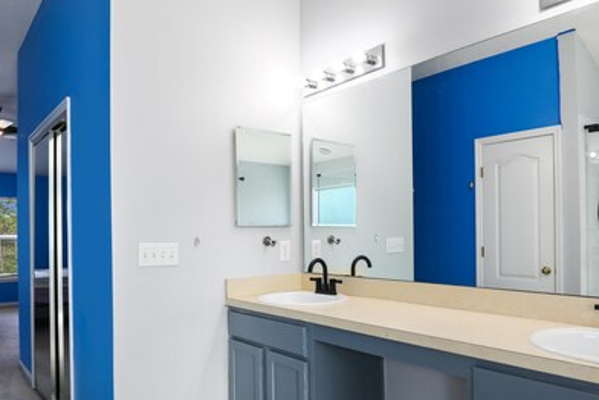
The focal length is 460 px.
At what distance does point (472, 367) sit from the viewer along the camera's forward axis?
1499 mm

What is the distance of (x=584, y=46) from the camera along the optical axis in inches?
73.8

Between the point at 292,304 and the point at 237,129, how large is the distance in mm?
1057

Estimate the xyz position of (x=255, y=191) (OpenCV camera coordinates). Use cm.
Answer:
(-26, -4, 276)

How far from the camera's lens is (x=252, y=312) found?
240 cm

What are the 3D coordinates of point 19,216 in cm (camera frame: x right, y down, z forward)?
(-269, 16, 431)

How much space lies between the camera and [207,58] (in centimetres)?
261

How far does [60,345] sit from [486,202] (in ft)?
9.22

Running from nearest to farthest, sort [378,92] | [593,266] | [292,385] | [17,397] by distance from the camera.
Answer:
[593,266] → [292,385] → [378,92] → [17,397]

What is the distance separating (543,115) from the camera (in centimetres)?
194

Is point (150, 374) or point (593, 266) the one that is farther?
point (150, 374)

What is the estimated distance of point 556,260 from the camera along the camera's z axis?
1.85 meters

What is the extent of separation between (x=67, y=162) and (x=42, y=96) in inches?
39.1

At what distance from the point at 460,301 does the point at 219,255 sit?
1.27 m

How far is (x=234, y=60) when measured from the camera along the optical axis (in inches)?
108

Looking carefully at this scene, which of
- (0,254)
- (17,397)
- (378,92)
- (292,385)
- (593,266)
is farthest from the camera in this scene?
(0,254)

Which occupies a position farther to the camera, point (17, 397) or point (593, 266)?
point (17, 397)

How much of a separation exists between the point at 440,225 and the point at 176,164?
137 centimetres

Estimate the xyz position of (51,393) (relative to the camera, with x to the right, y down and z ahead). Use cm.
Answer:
(-187, 145, 329)

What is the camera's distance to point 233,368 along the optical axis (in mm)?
2528

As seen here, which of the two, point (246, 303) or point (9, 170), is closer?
point (246, 303)

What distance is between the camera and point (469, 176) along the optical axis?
2174 mm

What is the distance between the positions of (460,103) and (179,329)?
1788 mm
